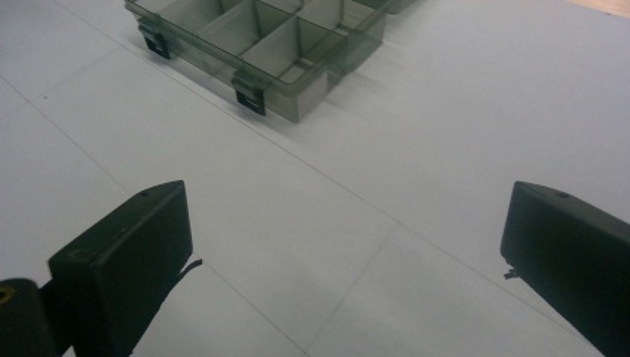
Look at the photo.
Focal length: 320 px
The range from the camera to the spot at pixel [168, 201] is 8 cm.
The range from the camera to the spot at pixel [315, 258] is 19 cm.
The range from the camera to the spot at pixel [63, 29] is 33 cm.
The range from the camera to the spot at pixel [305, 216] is 21 cm.
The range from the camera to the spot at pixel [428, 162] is 22 cm.
